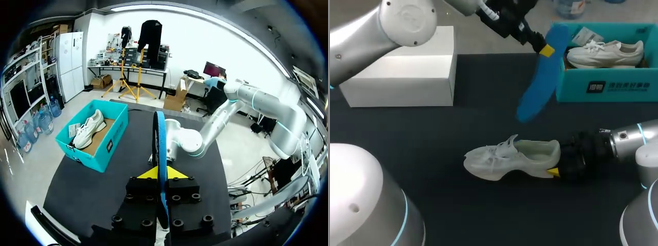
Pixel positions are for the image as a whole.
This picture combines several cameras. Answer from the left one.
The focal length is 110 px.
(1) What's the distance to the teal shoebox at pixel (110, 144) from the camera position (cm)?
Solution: The camera is 49.4 cm from the teal shoebox at pixel (110, 144).
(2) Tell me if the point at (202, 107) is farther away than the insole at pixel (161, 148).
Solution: yes
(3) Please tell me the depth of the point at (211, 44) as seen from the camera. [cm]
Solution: Depth: 203.4 cm.
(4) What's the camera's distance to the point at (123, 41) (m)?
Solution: It's 1.655 m away.
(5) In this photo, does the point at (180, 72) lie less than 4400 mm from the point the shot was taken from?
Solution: yes
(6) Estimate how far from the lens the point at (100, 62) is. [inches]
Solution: The camera is 92.7 in from the point at (100, 62).
